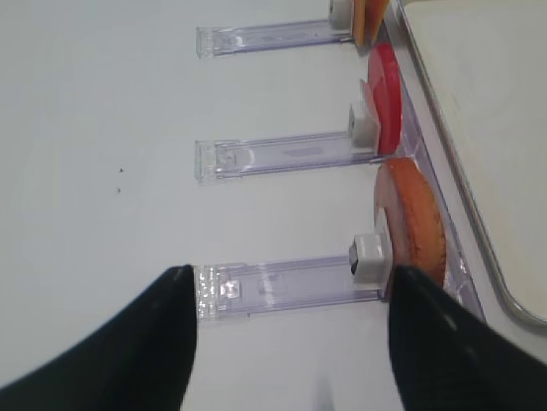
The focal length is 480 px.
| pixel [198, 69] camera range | 46.1 cm |
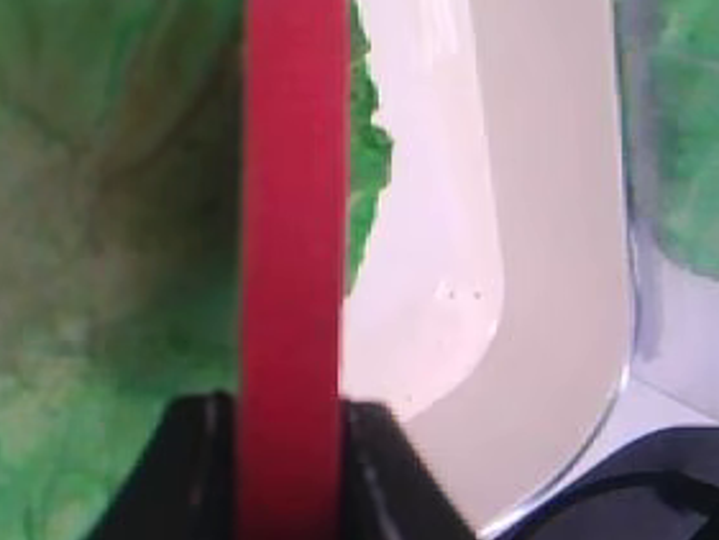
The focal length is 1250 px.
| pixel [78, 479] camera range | 17.4 cm |
